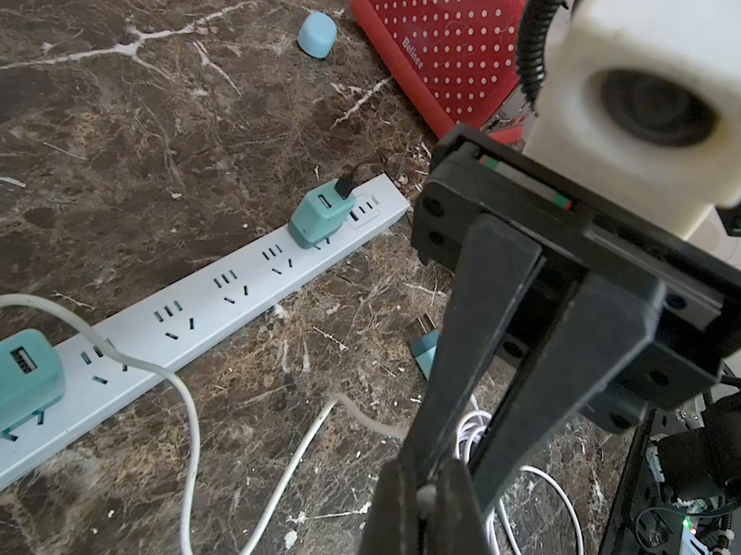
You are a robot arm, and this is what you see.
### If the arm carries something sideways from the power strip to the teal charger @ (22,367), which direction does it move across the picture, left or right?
left

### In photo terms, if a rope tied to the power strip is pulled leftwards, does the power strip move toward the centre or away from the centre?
away from the centre

